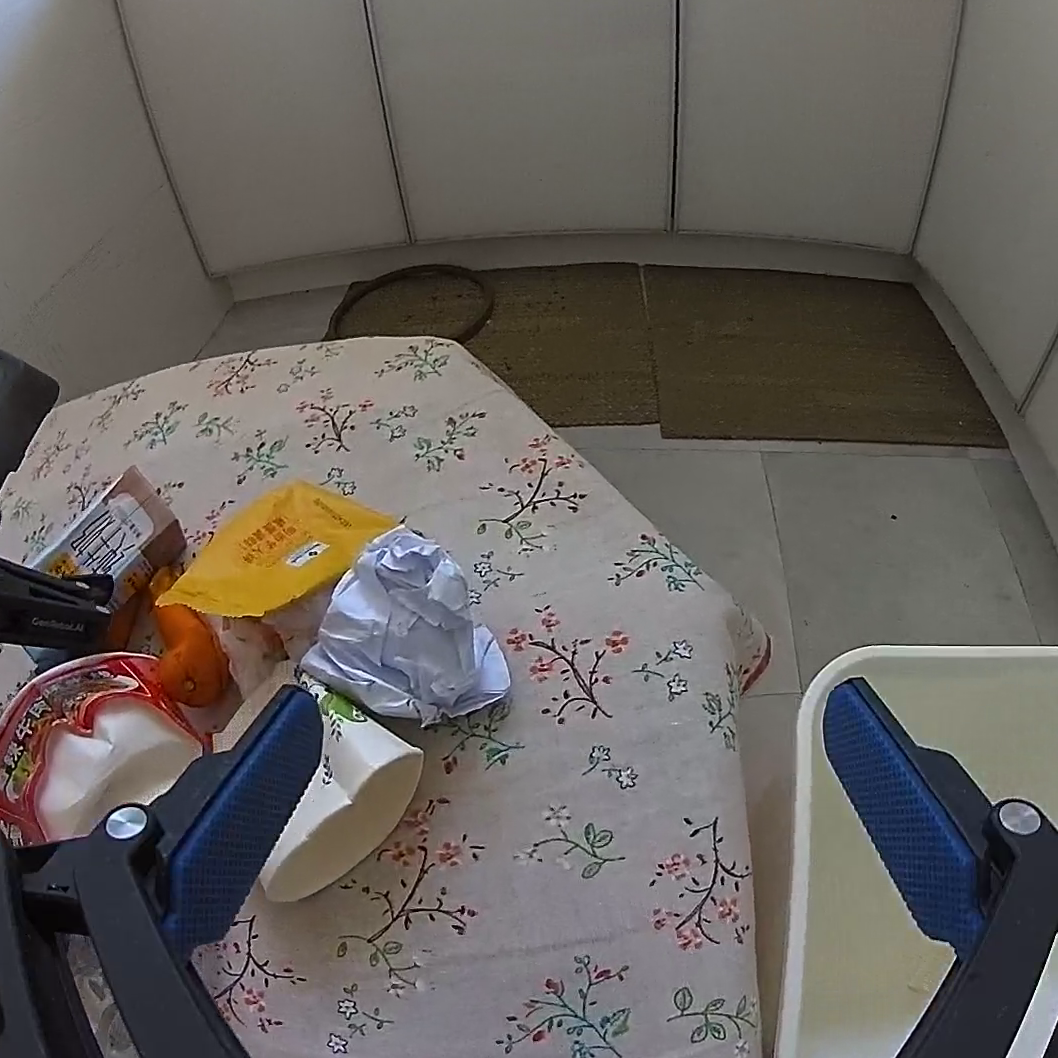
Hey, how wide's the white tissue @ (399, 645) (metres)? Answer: 0.081m
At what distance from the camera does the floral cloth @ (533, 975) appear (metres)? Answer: 0.186m
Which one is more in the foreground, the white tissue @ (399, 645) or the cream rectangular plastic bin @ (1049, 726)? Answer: The white tissue
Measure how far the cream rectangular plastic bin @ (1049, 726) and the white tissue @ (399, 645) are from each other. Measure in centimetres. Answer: 36.3cm
